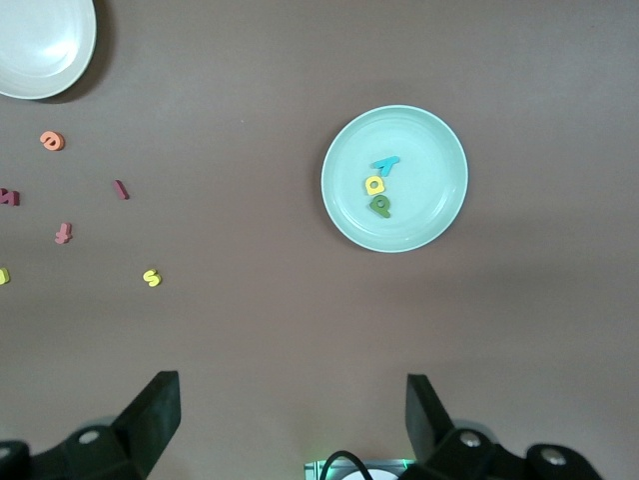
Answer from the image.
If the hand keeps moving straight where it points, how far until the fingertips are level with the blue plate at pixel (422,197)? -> approx. 39.6 centimetres
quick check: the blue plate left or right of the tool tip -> right
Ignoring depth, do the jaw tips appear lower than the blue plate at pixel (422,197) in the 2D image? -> yes
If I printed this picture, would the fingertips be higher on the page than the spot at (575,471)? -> yes
